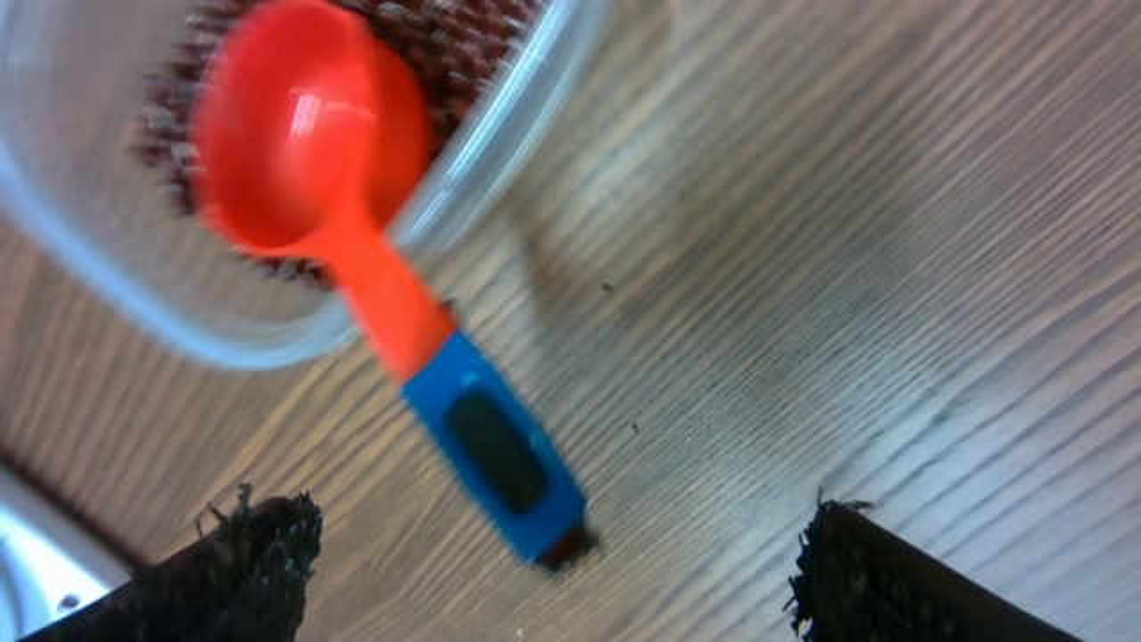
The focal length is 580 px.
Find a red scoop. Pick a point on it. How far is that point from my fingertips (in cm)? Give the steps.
Where the fingertips would meet: pixel (564, 531), depth ≈ 9.5 cm
Red scoop: pixel (311, 109), depth ≈ 16.1 cm
Ahead = object depth − fingertip depth = 16.1 − 9.5 = 6.6 cm
Right of the fingertips ≈ -7.1 cm
Down from the fingertips ≈ -9.3 cm
Distance = √(ahead² + right² + down²) = √(6.6² + (-7.1)² + (-9.3)²) = 13.4 cm
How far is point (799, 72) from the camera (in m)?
0.177
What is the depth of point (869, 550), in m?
0.079
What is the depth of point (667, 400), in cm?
21.4
